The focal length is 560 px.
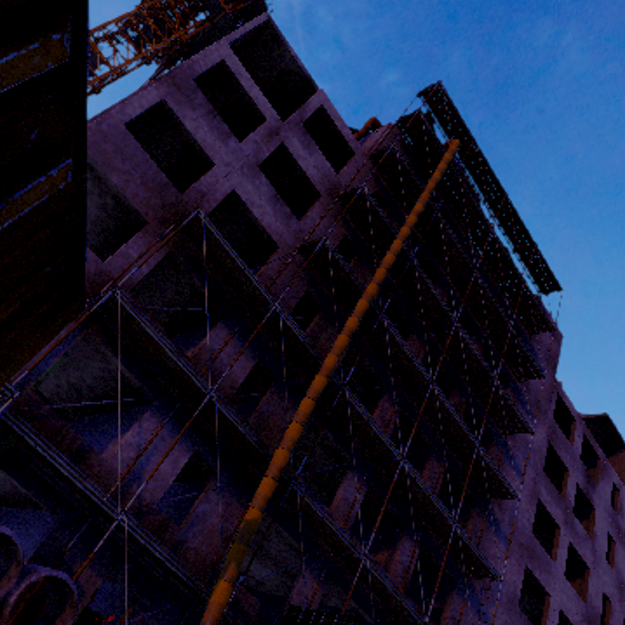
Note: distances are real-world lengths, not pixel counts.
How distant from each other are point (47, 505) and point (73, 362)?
5865mm

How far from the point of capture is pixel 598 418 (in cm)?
4325

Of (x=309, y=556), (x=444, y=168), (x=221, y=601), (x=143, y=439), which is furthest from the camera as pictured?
(x=444, y=168)

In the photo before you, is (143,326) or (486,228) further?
(486,228)

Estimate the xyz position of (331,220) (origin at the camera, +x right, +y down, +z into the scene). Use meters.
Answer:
(0.80, -4.15, 24.46)

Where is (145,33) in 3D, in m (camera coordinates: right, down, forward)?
(-10.77, -17.96, 34.80)

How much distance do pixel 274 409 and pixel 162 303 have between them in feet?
20.0

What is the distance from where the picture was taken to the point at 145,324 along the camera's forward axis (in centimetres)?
1531

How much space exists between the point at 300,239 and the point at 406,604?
46.2ft

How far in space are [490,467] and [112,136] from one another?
2135 centimetres

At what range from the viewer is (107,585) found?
1927 cm

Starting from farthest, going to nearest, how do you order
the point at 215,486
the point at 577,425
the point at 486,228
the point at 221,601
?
the point at 577,425, the point at 486,228, the point at 215,486, the point at 221,601

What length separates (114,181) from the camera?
17282 mm

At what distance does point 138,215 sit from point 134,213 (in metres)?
0.14

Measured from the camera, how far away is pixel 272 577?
24439 mm

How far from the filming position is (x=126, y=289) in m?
16.8

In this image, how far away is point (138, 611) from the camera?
49.7 ft

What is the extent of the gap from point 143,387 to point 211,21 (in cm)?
3022

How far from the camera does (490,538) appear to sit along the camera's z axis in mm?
27633

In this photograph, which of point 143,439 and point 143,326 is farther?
point 143,439

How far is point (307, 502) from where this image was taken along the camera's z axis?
18262 mm

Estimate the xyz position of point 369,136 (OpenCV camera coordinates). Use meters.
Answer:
(3.13, -9.83, 30.49)

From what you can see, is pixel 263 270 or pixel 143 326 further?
pixel 263 270
